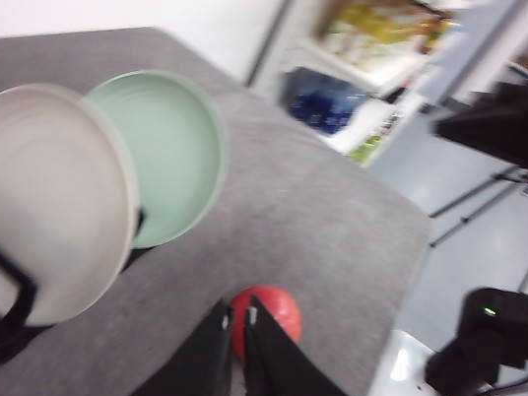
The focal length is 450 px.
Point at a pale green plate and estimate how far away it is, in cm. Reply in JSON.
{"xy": [168, 125], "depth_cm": 53.1}
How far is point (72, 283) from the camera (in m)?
0.399
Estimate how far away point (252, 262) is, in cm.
60.5
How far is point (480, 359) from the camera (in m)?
0.491
